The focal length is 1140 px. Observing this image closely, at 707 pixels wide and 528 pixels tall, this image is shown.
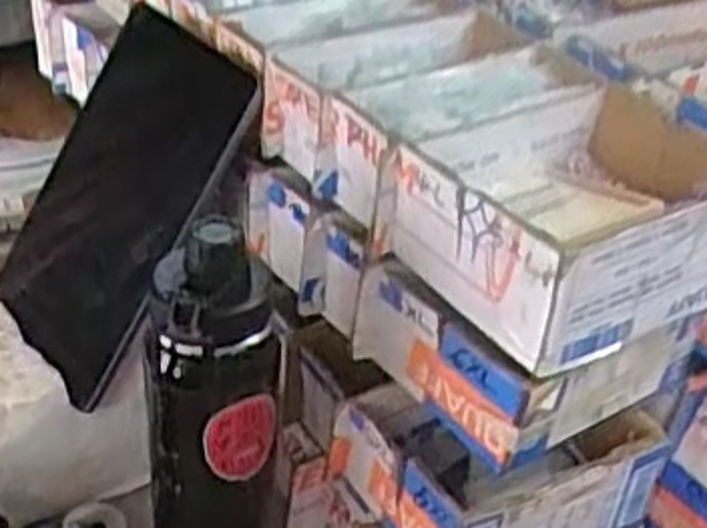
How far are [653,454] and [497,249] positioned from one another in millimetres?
198

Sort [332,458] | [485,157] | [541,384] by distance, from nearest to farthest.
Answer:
[541,384], [485,157], [332,458]

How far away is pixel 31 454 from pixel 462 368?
325 mm

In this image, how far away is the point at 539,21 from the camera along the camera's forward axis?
83.4 centimetres

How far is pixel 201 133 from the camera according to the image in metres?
0.982

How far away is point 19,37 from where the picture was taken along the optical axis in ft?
4.560

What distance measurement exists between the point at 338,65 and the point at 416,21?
3.27 inches

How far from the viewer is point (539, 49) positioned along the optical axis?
75.1 centimetres

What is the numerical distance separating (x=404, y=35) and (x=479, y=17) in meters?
0.054

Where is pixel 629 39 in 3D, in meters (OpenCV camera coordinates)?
(0.191, -0.155, 0.808)

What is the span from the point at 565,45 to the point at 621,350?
226 millimetres

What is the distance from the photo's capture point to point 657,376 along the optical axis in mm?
699

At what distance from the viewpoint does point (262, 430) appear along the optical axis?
0.664 metres

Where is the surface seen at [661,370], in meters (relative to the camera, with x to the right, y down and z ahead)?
(0.187, 0.065, 0.698)

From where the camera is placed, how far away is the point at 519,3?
0.823 m

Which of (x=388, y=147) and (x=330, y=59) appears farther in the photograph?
(x=330, y=59)

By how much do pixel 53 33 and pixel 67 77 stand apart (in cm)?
7.1

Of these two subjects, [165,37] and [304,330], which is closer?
[304,330]

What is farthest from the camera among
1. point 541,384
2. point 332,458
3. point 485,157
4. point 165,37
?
point 165,37

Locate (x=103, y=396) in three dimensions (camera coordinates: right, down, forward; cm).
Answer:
(-17.5, 9.3, 79.1)

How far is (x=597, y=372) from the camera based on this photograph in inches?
25.21

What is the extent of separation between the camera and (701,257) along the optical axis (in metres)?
0.631
